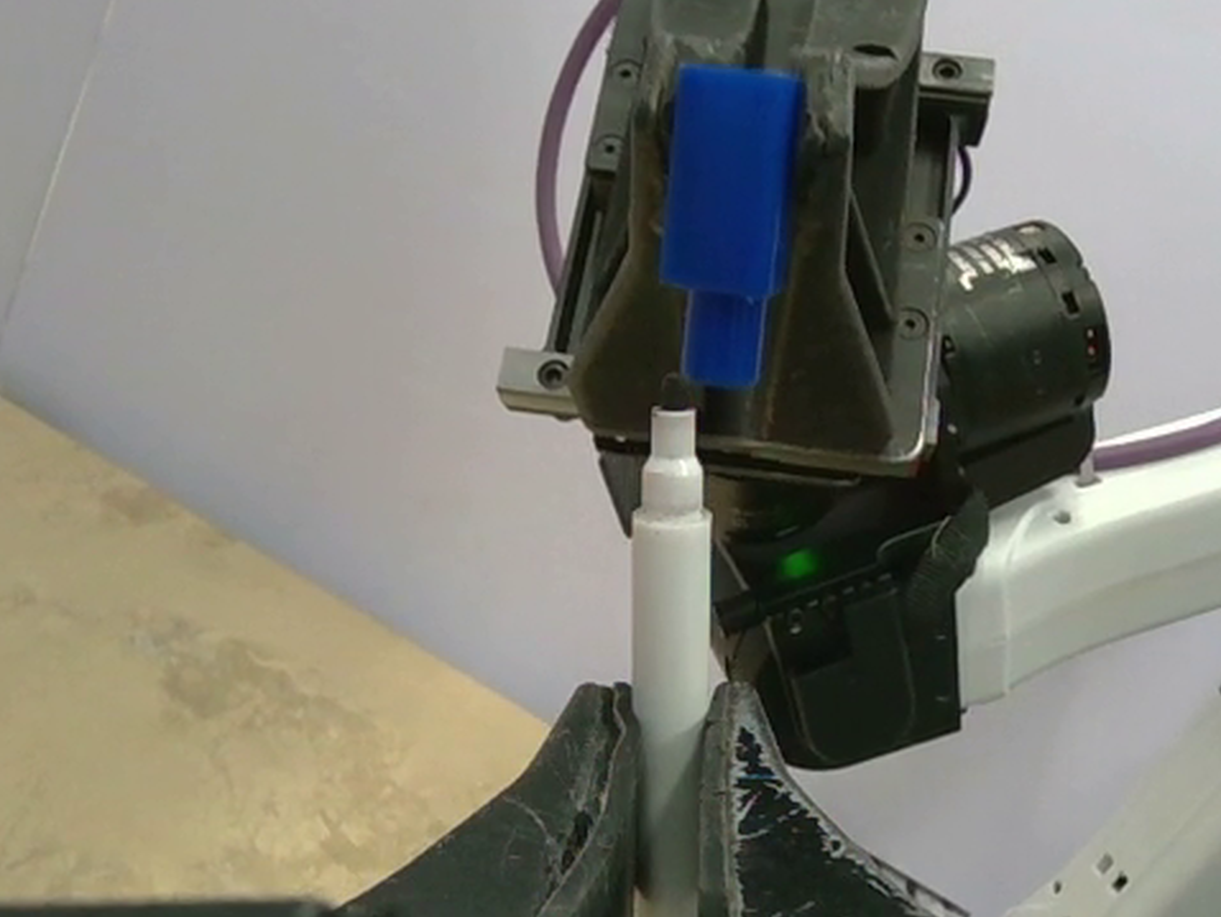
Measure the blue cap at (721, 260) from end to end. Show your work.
Physical size ≈ 3.2 cm
Opposite edges: (709, 383), (742, 70)
Size in the image = sqrt((742 - 709)^2 + (383 - 70)^2) = 315 px
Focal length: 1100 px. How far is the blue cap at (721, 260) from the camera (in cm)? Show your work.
Depth = focal length * physical size / size in the image = 1100 * 3.2 / 315 = 11.2 cm
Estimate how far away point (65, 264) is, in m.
0.790
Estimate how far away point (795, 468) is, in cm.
19.2
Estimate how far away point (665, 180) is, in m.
0.119
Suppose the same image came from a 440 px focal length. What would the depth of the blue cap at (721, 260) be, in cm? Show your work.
Depth = focal length * physical size / size in the image = 440 * 3.2 / 315 = 4.5 cm
